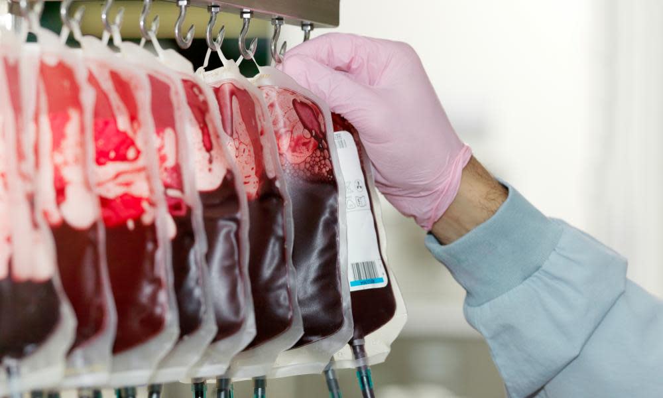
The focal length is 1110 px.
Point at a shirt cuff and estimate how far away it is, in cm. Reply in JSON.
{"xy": [498, 250], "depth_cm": 83.0}
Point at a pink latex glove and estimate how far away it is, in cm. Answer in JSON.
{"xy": [387, 117], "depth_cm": 75.7}
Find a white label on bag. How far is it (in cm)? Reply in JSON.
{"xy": [359, 220], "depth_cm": 71.2}
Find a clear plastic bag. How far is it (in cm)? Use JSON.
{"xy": [75, 207], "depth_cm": 57.5}
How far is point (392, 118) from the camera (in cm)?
76.1
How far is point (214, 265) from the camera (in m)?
0.625
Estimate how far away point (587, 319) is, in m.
0.830
